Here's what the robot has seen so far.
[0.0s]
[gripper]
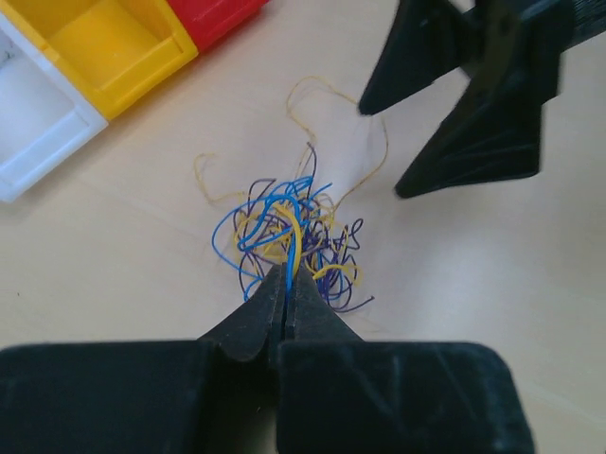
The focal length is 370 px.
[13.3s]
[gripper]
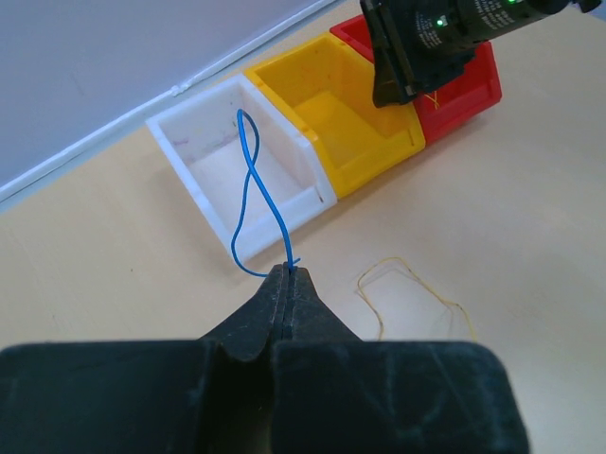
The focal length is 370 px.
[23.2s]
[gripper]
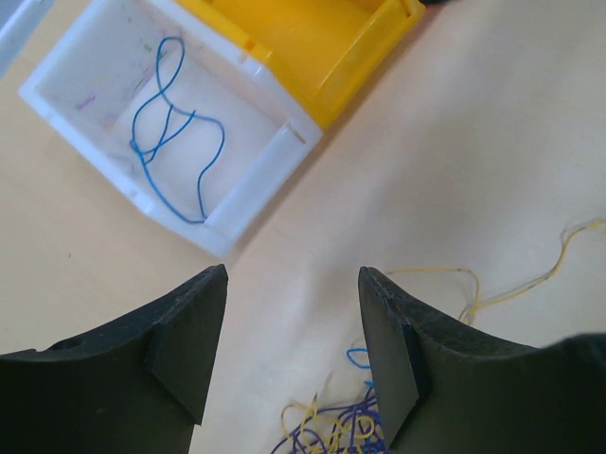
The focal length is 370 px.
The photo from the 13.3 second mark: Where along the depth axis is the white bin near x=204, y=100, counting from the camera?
39.7 centimetres.

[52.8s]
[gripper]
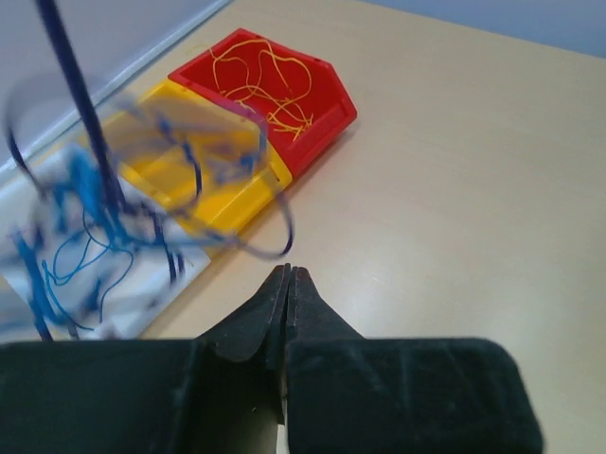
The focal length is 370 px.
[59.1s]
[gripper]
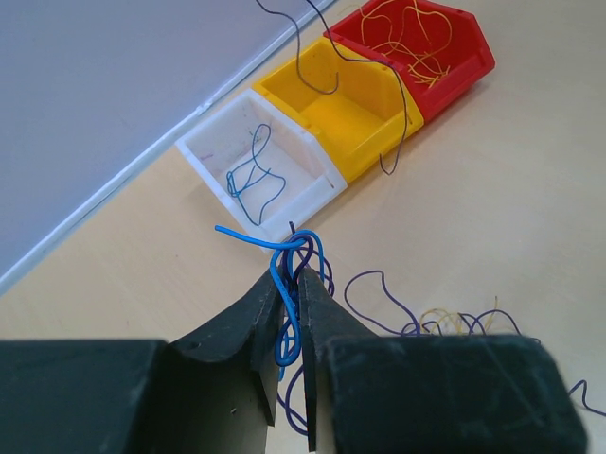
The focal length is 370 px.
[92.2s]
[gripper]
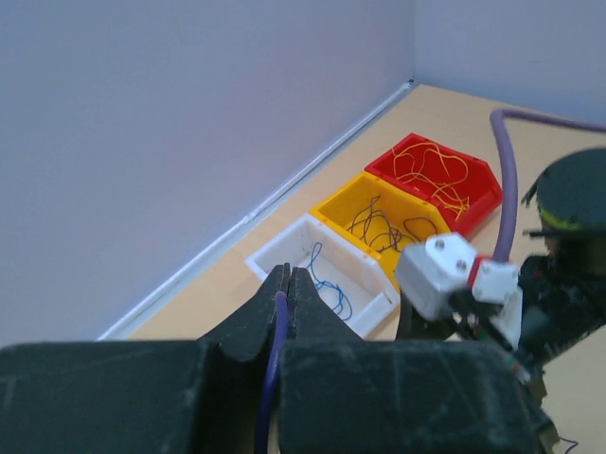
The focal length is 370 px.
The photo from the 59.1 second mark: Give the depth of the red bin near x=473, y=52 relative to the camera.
44.9 centimetres.

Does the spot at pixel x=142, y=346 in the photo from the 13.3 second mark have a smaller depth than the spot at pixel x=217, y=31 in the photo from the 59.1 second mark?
Yes.

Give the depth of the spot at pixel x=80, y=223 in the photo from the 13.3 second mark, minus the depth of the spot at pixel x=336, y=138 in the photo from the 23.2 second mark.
12.9 centimetres.

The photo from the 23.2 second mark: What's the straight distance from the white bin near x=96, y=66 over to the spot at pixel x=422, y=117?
25.0 centimetres.

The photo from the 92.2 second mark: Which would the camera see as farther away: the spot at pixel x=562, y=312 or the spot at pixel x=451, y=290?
The spot at pixel x=562, y=312.

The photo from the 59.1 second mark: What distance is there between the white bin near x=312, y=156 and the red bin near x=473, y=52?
24.2 centimetres.

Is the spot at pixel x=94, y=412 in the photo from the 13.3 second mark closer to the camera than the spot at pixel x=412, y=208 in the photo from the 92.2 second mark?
Yes.

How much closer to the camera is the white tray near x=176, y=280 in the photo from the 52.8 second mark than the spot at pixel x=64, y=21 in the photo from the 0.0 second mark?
10.8 centimetres.

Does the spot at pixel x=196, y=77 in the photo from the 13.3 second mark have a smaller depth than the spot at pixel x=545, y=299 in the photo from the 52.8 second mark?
No.

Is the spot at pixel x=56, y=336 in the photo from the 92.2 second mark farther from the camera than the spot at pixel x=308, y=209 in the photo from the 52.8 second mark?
Yes.

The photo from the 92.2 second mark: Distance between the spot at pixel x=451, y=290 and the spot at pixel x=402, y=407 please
18.4 centimetres.

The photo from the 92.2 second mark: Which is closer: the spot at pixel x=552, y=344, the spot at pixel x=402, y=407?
The spot at pixel x=402, y=407.

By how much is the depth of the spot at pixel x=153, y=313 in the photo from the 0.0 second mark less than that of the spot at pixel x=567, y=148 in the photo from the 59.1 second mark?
5.7 centimetres.

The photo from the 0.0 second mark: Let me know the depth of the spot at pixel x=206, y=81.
41.3 centimetres.

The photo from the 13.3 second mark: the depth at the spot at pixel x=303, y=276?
12.7 centimetres.

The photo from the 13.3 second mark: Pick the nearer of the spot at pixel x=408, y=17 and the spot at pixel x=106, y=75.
The spot at pixel x=408, y=17.

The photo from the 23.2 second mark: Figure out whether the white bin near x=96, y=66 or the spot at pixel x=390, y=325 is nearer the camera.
The spot at pixel x=390, y=325.

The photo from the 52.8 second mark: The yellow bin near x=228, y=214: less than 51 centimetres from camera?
Yes.

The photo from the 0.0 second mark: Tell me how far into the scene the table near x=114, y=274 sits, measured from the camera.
35.1 centimetres.

